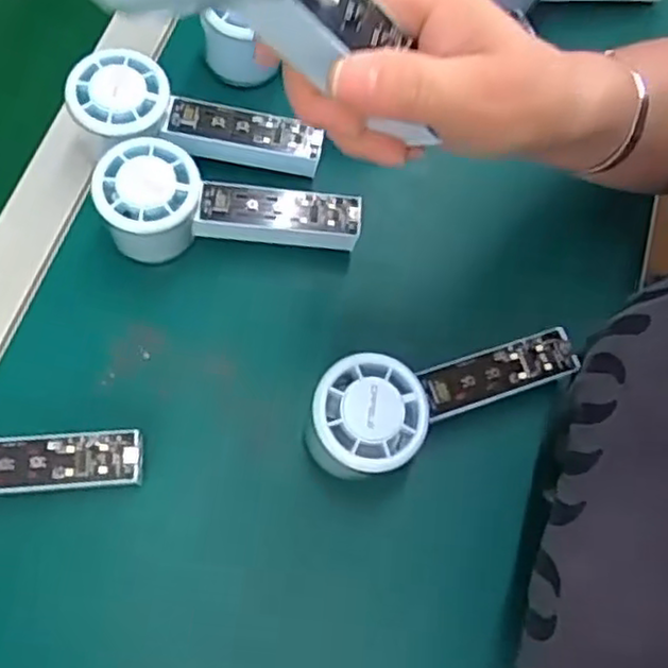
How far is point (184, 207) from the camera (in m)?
0.393
